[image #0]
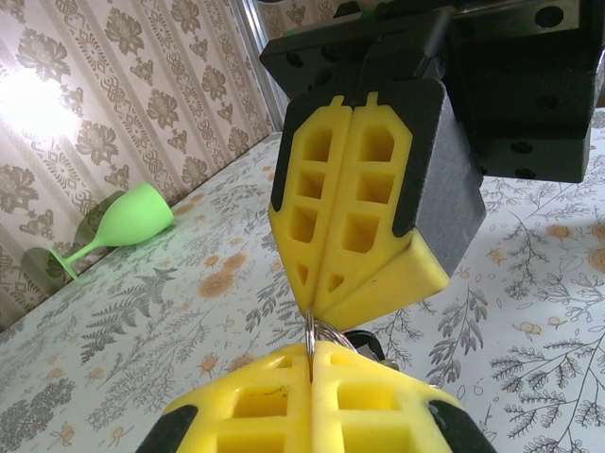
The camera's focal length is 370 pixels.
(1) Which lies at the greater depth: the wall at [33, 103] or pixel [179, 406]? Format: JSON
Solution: {"estimate": "wall at [33, 103]"}
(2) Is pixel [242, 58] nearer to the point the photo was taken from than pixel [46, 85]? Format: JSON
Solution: {"estimate": false}
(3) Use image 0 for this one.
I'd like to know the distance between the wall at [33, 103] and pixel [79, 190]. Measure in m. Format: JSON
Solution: {"estimate_m": 0.136}
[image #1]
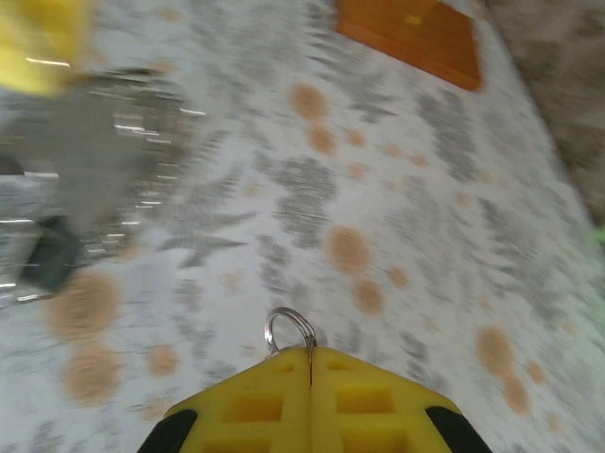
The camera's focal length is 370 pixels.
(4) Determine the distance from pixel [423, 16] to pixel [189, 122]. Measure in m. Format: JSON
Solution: {"estimate_m": 0.345}
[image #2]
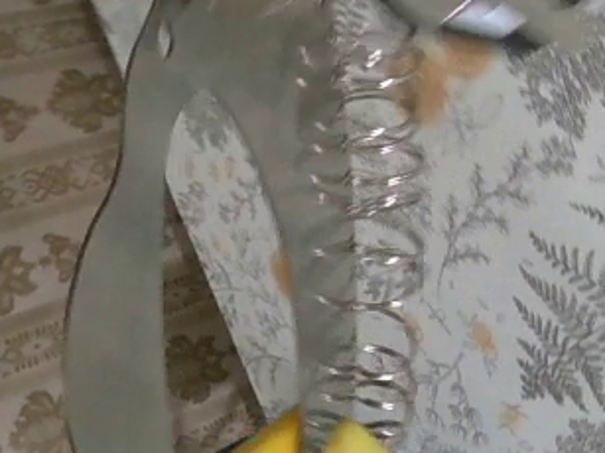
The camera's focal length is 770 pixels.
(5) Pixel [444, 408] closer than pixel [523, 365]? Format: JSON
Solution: {"estimate": false}
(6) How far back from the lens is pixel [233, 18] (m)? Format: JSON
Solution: {"estimate_m": 0.114}
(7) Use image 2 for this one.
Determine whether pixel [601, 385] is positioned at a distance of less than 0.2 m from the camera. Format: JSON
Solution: {"estimate": false}
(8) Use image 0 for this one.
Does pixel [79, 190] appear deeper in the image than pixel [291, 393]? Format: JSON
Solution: {"estimate": true}
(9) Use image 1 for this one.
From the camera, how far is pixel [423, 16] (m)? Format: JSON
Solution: {"estimate_m": 0.458}
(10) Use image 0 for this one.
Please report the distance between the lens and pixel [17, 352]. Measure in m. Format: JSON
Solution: {"estimate_m": 0.451}
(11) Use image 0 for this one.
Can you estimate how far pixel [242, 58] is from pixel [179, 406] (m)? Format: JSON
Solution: {"estimate_m": 0.880}
